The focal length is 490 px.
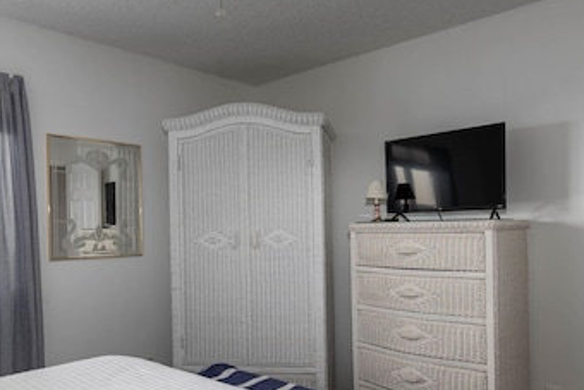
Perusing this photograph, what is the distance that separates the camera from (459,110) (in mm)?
2940

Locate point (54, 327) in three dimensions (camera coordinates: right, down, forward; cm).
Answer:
(-141, 80, 297)

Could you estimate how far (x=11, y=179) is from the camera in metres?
2.83

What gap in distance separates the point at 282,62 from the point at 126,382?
8.44ft

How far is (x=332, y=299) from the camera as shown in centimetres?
339

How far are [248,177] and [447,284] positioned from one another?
1438 mm

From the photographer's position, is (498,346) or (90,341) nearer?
(498,346)

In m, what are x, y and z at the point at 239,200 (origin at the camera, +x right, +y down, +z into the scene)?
(-0.33, 0.04, 3.18)

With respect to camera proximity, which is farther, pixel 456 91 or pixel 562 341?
pixel 456 91

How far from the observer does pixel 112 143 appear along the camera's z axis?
11.0 feet

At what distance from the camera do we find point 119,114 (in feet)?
11.2

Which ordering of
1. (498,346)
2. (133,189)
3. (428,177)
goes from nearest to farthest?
(498,346) → (428,177) → (133,189)

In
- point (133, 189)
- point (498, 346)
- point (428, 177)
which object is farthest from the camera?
point (133, 189)

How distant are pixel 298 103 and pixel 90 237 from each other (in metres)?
1.77

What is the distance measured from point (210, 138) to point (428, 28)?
151 centimetres

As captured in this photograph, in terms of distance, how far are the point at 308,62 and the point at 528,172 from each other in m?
1.74

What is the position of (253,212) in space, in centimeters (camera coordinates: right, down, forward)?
(-24, 12, 316)

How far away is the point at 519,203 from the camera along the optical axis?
2.65 m

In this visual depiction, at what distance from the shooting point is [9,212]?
9.19 ft

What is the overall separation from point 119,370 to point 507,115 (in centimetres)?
233

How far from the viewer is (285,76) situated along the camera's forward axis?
13.0 feet

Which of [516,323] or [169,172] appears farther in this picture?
[169,172]

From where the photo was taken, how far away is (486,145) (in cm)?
255
